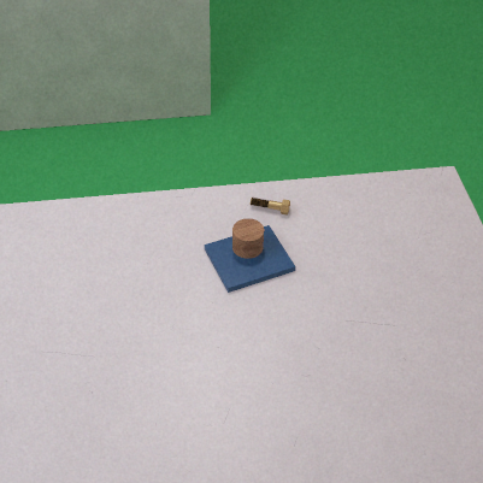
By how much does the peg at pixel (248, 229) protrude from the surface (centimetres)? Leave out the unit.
3.3
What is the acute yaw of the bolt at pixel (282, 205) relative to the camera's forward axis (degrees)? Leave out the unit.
78
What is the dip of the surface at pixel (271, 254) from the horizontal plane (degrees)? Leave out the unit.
0
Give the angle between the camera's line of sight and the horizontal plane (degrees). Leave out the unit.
47
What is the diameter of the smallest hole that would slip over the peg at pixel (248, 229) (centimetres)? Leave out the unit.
4.1
